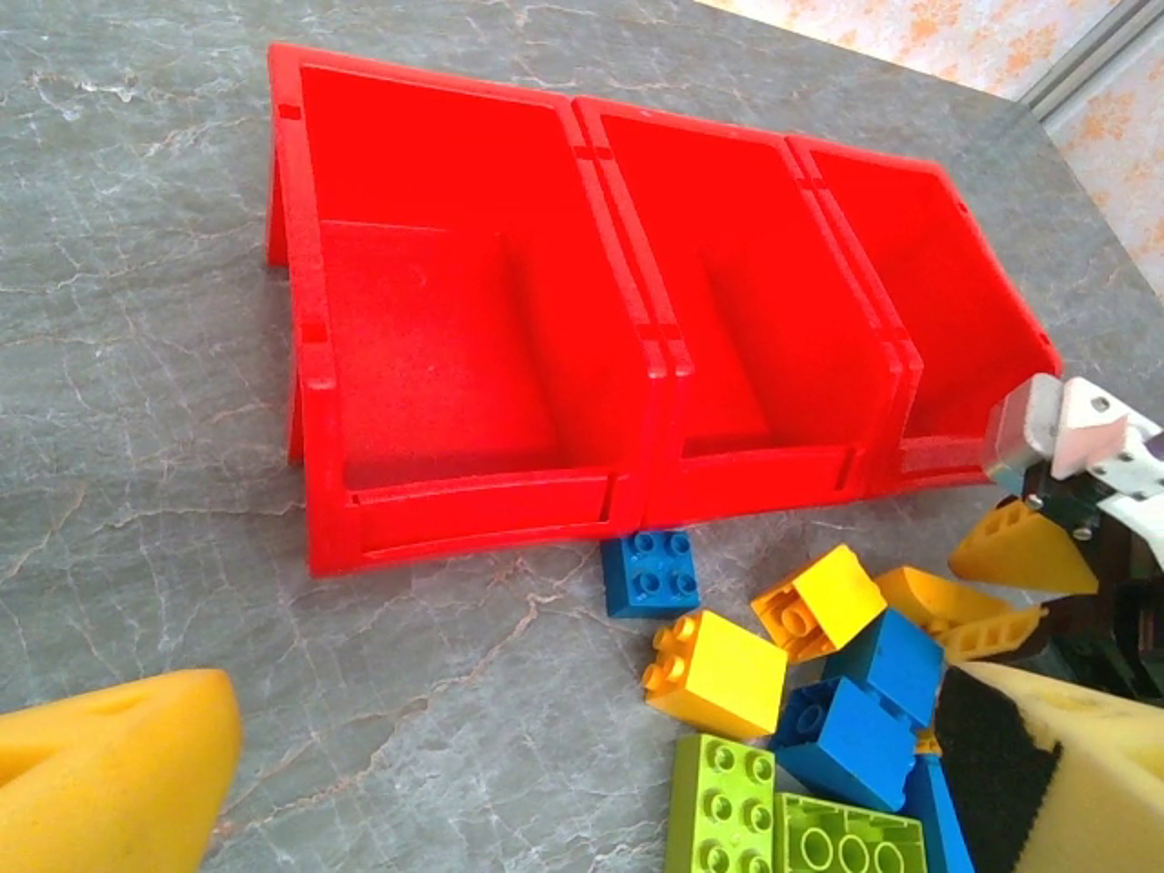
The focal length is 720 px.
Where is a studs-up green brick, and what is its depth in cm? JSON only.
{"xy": [721, 781], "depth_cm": 25.1}
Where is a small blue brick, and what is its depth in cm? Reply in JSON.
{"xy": [648, 568], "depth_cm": 27.9}
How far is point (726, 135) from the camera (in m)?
0.336
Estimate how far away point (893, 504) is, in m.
0.380
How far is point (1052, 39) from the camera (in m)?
0.715
